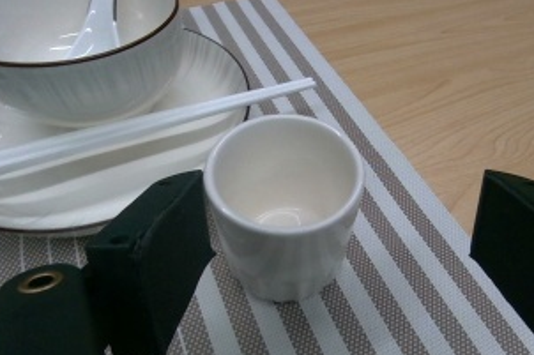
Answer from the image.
Q: The small white cup at (283, 172) length? Answer in a sentence.
A: At its longest, the small white cup at (283, 172) measures roughly 8.8 cm.
Q: Does the small white cup at (283, 172) fit in 2 cm of space side to side?
A: no
Q: Distance of the striped placemat at (411, 345) from the lens? Answer in a sentence.
A: From the viewpoint of this photo, the striped placemat at (411, 345) is 18.3 cm away.
